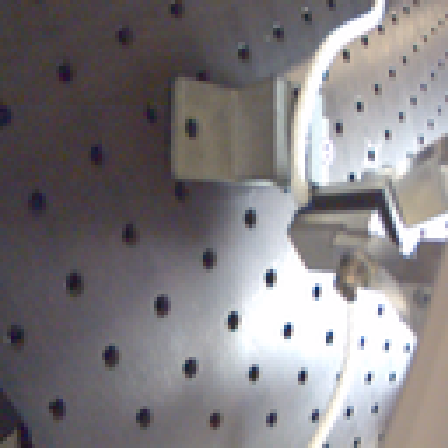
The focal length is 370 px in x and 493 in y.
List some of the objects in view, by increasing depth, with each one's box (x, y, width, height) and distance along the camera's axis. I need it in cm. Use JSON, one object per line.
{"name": "perforated metal panel", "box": [0, 0, 444, 448], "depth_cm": 13.2}
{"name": "white cable", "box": [290, 0, 95, 206], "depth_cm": 13.4}

